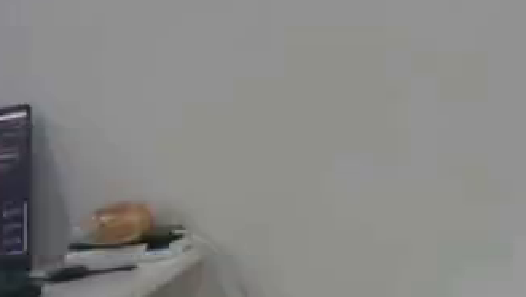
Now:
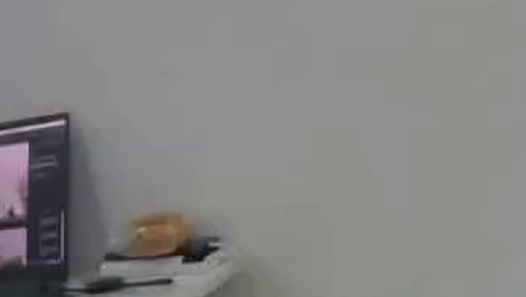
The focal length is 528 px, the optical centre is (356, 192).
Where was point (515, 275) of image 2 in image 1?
[470, 256]
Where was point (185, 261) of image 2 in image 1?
[149, 248]
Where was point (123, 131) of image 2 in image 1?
[86, 122]
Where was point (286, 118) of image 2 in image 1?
[247, 107]
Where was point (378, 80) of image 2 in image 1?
[336, 69]
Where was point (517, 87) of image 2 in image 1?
[469, 74]
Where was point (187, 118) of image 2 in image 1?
[149, 109]
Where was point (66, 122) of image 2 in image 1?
[27, 113]
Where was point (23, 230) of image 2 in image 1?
out of view
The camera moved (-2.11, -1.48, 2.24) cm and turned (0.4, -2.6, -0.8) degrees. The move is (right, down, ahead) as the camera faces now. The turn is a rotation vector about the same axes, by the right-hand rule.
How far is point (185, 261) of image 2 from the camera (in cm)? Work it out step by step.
Same point in image 1: (149, 248)
Lens distortion: small
With the camera's turn undone = (149, 248) rotated by (-0.4, 2.6, 0.8) degrees = (175, 248)
Shift in y = 248 − 261 = -13 px
Pixels from centre = 248 − 192 = 56 px
Depth = (focal length × move down − pixels from centre × move ahead) ÷ shift = (528 × (-1.48) − 56 × 2.24) ÷ (-13) = (-781.44 − 125.44) ÷ (-13) = -906.88 ÷ (-13) = 69.8 cm
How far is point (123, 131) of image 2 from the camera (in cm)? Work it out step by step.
Same point in image 1: (86, 122)
Lens distortion: small
With the camera's turn undone = (86, 122) rotated by (-0.4, 2.6, 0.8) degrees = (117, 124)
Shift in y = 124 − 131 = -7 px, too small to triangulate
Depth by eye ≈ 80.7 cm
